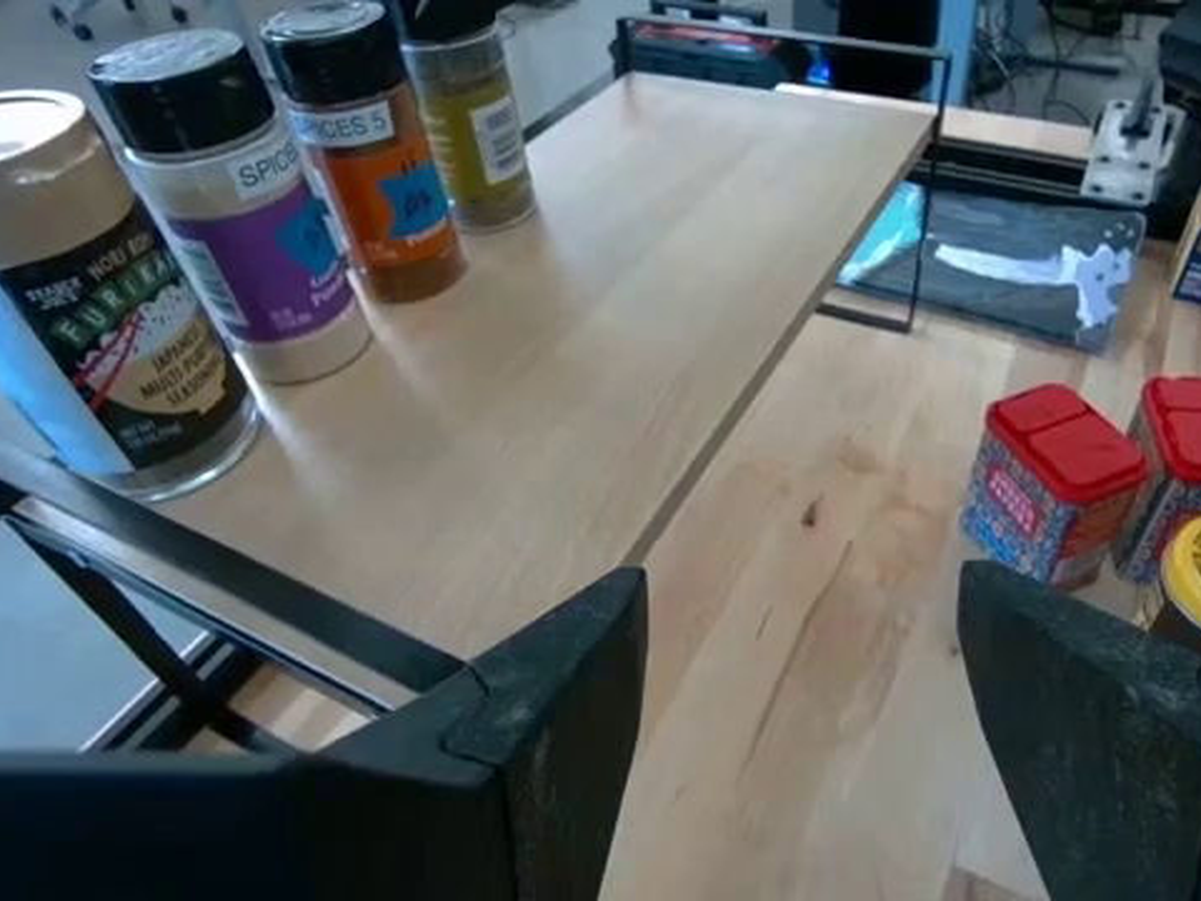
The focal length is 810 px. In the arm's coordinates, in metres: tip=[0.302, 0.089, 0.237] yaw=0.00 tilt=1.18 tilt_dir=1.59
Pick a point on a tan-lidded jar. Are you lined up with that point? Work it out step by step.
Tan-lidded jar: pixel (66, 279)
Going straight down, the gripper lands at: (787, 874)
Gap right in the image ~ -0.185 m
Gap up in the image ~ 0.119 m
Image right, in the arm's axes = (cos(yaw), sin(yaw)) = (cos(0.00), sin(0.00)) = (1.000, 0.000)
Image up, in the arm's axes = (-sin(yaw), cos(yaw)) = (0.000, 1.000)
Move = gap right * image right + gap up * image up = -0.185 * (1.000, 0.000) + 0.119 * (0.000, 1.000) = (-0.185, 0.119) m
Target = tip + move = (0.302, 0.089) + (-0.185, 0.119) = (0.117, 0.208) m
Length of the move = sqrt((-0.185)**2 + 0.119**2) = 0.220 m
Lined up (within 0.02 m)? 0.220 >= 0.02, so no
